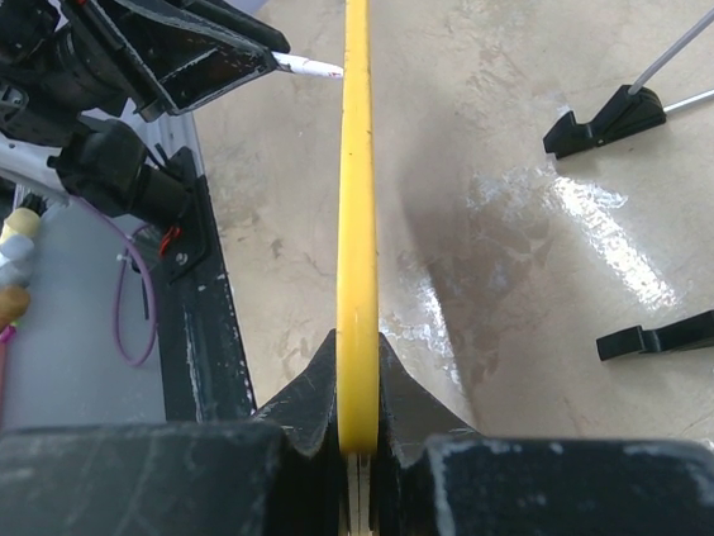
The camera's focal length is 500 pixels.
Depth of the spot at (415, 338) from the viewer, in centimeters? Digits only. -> 37.3
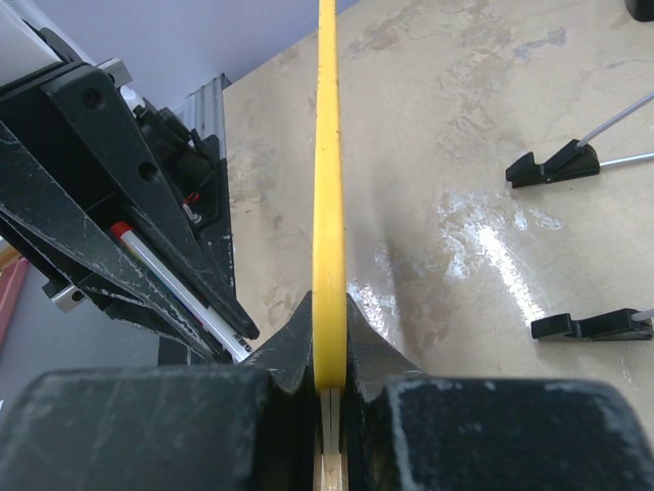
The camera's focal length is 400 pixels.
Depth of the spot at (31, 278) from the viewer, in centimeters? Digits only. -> 72.7
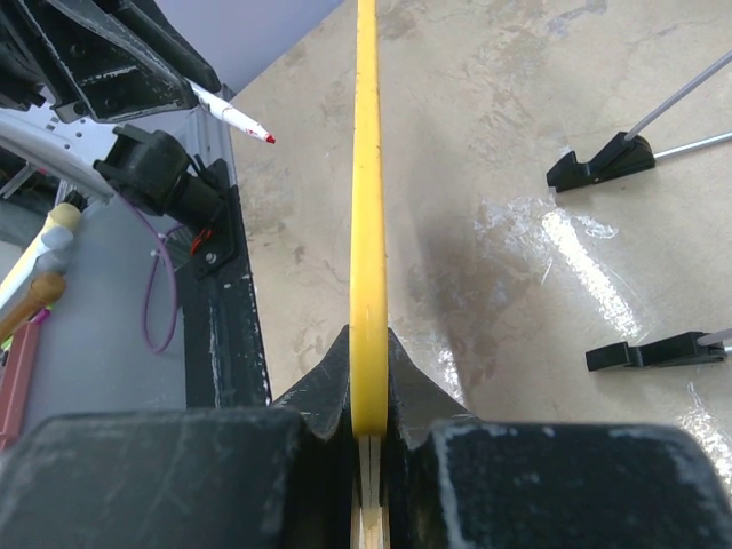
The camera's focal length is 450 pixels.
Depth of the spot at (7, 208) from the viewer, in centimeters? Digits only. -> 137.7
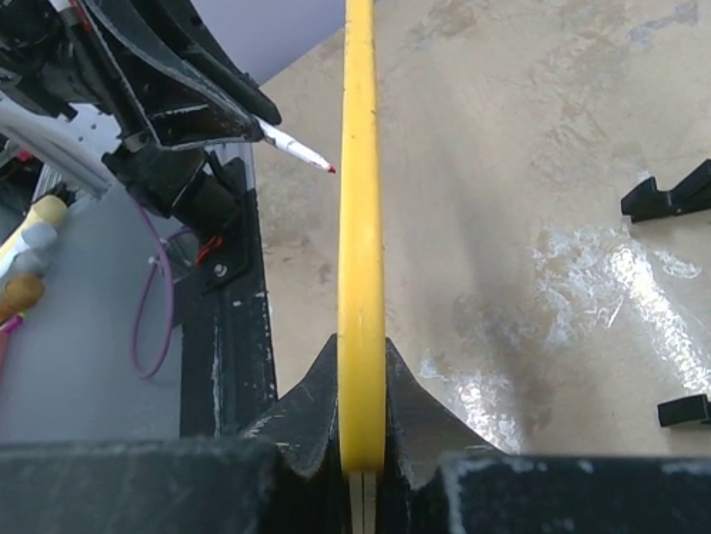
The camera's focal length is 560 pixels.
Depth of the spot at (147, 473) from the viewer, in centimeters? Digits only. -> 3.4
